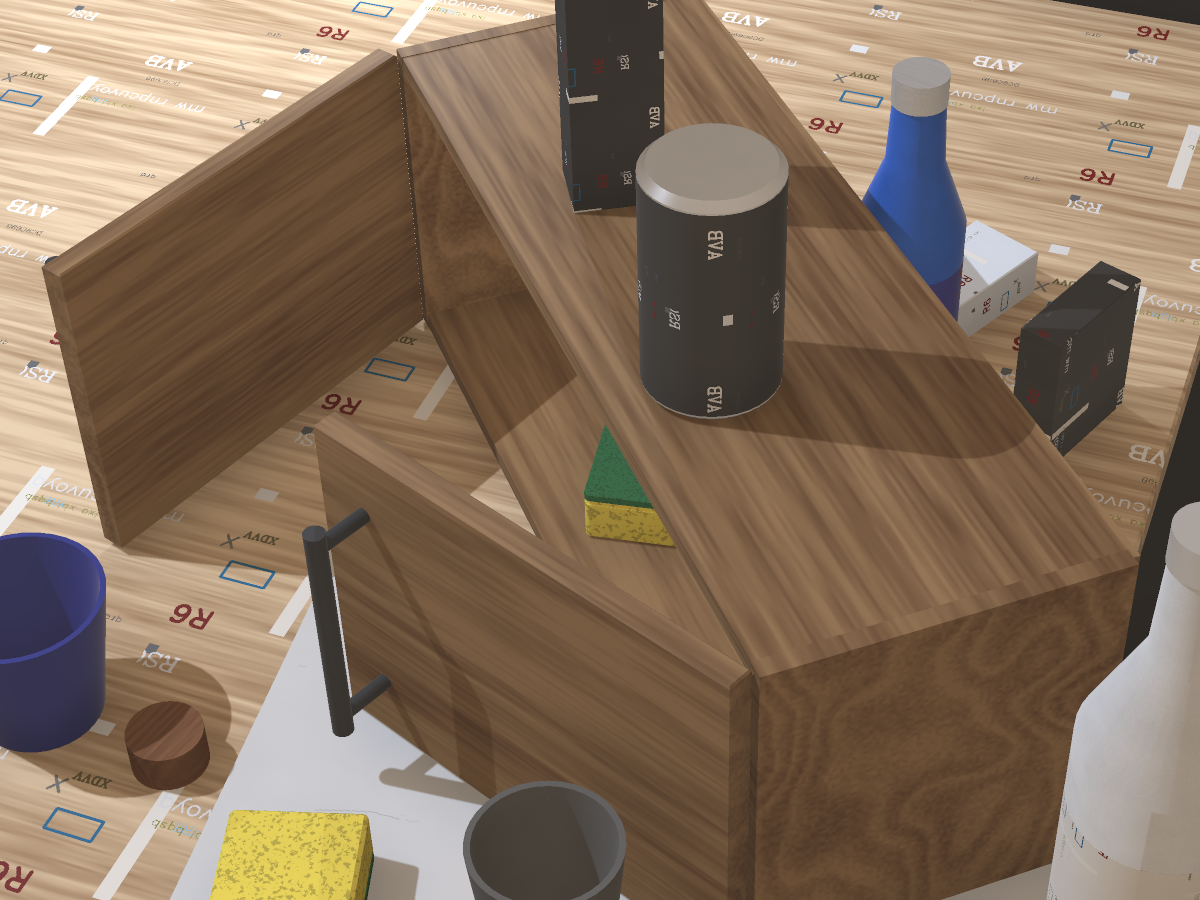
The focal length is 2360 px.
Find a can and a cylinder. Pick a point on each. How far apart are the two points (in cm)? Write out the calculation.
Can: pixel (711, 269), depth ~ 101.3 cm
Cylinder: pixel (167, 745), depth ~ 116.4 cm
Offset in the image plane ~ 34.3 cm
Depth offset = 116.4 - 101.3 = 15.1 cm
Distance = sqrt(offset in the image plane**2 + depth offset**2) = sqrt(34.3**2 + 15.1**2) = 37.5 cm
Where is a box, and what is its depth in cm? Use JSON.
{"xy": [1078, 355], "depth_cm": 128.7}
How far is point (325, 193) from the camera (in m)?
1.311
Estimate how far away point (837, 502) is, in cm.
103.1
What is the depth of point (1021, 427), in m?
1.065
